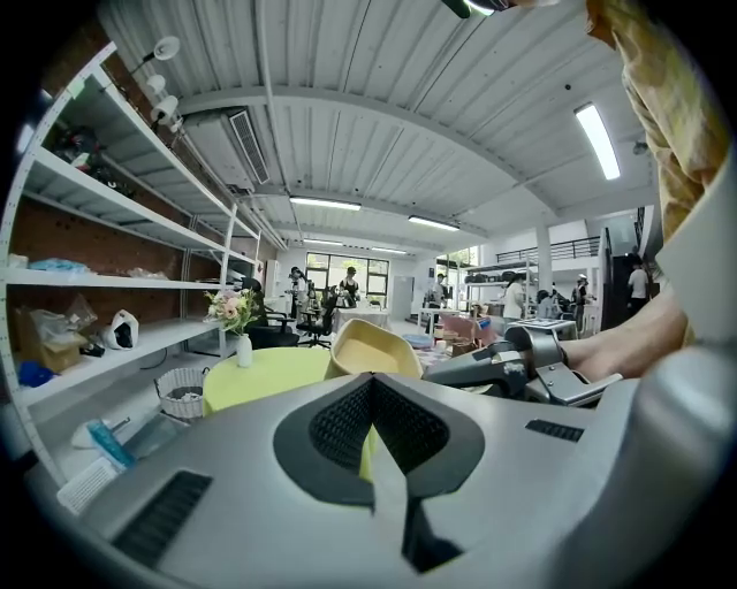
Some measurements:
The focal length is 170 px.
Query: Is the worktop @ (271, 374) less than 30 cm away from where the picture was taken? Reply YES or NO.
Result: NO.
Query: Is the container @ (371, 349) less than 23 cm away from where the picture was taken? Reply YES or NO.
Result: NO.
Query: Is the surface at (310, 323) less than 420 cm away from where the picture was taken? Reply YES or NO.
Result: YES.
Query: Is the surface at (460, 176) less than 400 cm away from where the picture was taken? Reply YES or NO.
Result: YES.
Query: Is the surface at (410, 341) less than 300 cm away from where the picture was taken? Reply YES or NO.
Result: YES.
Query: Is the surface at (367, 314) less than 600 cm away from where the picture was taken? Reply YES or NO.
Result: YES.
